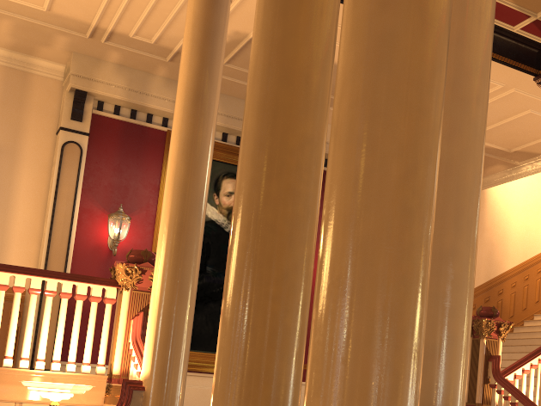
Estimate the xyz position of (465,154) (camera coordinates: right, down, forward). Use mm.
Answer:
(876, -222, 3347)

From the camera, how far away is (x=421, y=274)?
2.17m

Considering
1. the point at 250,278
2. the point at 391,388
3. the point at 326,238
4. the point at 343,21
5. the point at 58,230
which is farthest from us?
the point at 58,230

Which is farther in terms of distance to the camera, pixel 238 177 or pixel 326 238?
pixel 238 177

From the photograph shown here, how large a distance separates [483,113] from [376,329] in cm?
172

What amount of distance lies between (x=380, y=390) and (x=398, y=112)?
0.81m

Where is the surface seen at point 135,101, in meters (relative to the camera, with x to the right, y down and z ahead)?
(-1.85, -1.37, 10.99)

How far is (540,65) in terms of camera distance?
338 inches

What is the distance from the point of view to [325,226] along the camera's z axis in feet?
7.43

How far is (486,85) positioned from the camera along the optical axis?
11.5 feet

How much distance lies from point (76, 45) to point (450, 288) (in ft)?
27.5

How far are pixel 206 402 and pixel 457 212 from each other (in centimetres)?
834

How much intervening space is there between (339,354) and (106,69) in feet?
30.8

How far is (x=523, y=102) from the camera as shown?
10.4 meters

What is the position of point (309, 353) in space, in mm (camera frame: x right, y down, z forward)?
(120, 445, 2200)

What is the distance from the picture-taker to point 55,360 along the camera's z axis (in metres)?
6.85

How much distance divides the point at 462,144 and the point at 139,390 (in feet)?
11.6

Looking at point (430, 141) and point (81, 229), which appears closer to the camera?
point (430, 141)

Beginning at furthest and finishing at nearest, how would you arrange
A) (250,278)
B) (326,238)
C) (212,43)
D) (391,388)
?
(212,43)
(250,278)
(326,238)
(391,388)

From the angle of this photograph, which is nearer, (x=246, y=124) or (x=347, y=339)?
(x=347, y=339)

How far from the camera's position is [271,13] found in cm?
316

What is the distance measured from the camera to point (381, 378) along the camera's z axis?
2041mm

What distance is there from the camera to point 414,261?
2.15m
